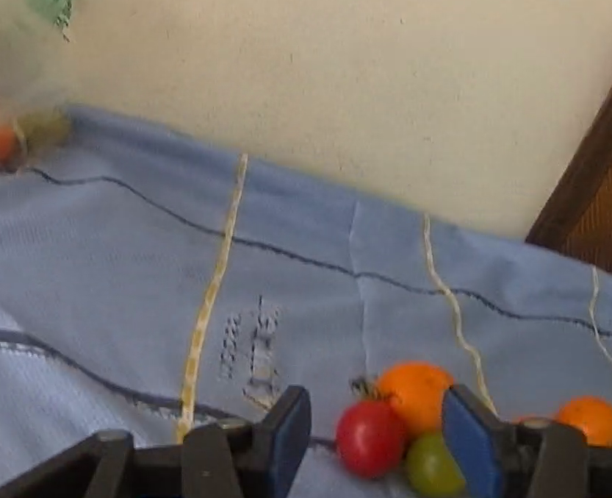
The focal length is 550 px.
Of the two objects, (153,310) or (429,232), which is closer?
(153,310)

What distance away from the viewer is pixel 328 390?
0.802ft

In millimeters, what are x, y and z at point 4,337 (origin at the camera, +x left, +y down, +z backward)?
(123, 33, -195)

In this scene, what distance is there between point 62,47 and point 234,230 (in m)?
0.189

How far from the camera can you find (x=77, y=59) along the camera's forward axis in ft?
1.249

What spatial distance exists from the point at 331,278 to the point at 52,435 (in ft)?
0.676

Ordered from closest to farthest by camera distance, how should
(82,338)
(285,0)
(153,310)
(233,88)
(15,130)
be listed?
(82,338), (153,310), (15,130), (285,0), (233,88)

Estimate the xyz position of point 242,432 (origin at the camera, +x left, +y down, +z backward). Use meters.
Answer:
(0.013, 0.036, -0.104)

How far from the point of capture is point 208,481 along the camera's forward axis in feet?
0.265

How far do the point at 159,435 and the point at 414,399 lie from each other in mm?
104

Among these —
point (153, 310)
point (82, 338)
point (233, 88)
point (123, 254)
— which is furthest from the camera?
point (233, 88)

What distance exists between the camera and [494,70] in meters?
0.397

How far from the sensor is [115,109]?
403mm

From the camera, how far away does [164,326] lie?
0.798ft

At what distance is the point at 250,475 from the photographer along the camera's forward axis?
3.77 inches

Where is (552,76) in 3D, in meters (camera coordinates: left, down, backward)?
(-0.196, -0.143, -0.397)

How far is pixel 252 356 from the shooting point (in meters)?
0.247

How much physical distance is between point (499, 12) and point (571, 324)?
0.832 feet

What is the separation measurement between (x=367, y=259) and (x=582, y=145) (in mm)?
210

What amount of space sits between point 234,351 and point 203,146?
201 millimetres

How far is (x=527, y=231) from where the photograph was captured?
0.468 meters

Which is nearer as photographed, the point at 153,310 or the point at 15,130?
the point at 153,310

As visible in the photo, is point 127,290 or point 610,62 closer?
point 127,290
